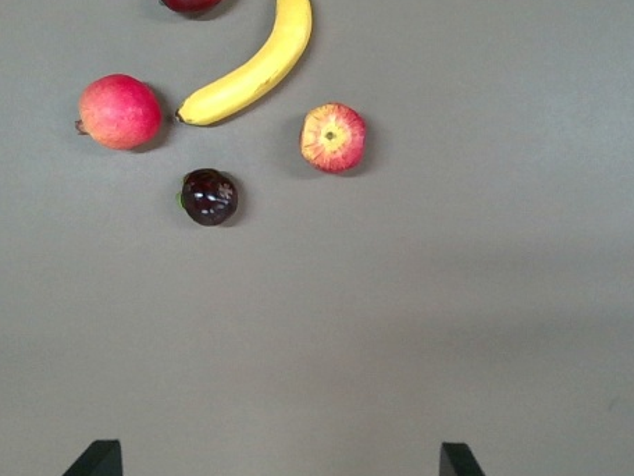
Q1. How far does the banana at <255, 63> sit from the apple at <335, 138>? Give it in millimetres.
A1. Approximately 116 mm.

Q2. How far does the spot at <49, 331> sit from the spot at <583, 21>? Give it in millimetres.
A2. Approximately 694 mm.

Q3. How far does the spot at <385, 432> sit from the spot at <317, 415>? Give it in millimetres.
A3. Approximately 84 mm.

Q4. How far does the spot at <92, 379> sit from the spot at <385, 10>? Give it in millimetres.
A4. Approximately 540 mm.

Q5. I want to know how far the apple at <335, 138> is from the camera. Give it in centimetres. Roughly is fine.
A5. Approximately 54 cm.

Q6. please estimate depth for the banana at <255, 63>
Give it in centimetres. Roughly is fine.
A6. Approximately 56 cm.

